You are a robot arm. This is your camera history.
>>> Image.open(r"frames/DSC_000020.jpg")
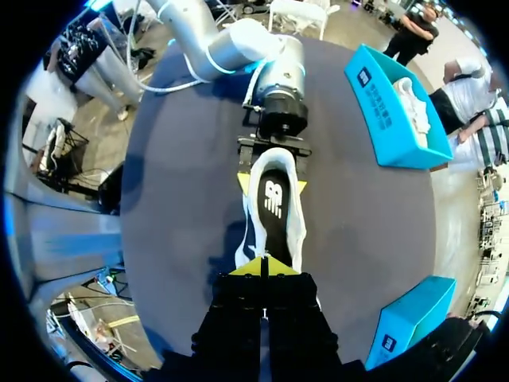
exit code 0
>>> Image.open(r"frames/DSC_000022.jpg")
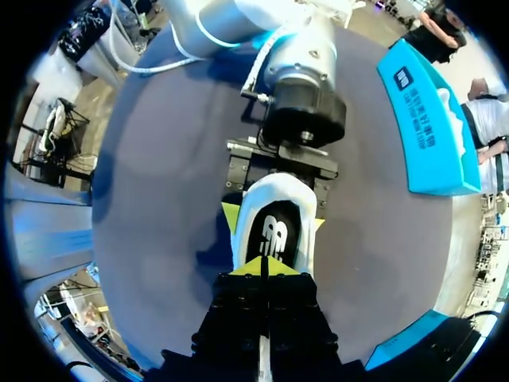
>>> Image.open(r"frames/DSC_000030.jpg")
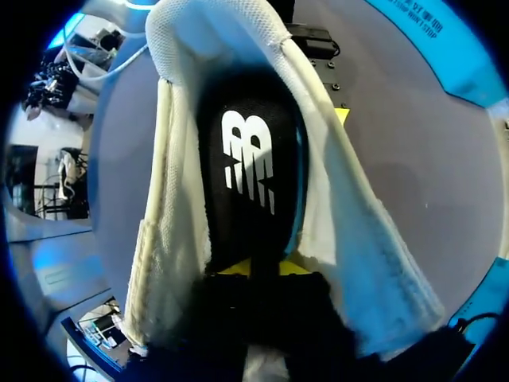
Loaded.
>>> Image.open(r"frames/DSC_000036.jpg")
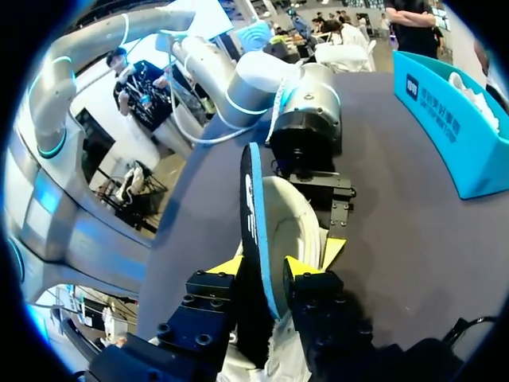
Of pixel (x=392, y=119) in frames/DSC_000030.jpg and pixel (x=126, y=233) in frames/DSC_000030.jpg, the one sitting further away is pixel (x=126, y=233) in frames/DSC_000030.jpg.
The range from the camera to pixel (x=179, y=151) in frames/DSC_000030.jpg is 6.0cm.
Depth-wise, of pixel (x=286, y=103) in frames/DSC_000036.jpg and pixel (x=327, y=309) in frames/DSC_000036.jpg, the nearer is pixel (x=327, y=309) in frames/DSC_000036.jpg.
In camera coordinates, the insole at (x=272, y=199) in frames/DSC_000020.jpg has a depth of 25.3cm.
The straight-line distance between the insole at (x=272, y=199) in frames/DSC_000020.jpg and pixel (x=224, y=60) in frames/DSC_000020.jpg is 27.4cm.
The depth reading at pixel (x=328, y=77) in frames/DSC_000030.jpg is 8.8cm.
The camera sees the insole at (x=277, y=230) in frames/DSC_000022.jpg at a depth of 17.5cm.
